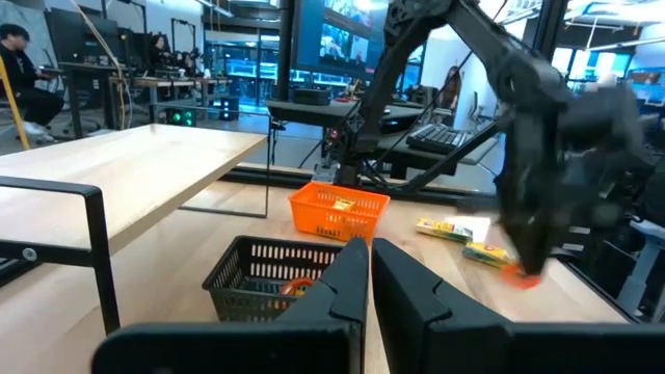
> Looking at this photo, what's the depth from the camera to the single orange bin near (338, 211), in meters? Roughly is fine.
approx. 0.54 m
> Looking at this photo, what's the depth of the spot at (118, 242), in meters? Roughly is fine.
approx. 0.21 m
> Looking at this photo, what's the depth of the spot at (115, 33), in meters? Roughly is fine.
approx. 3.31 m
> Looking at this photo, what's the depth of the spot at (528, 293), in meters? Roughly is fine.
approx. 0.45 m
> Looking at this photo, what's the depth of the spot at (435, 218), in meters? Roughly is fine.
approx. 0.69 m
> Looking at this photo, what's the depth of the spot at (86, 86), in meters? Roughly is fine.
approx. 3.19 m
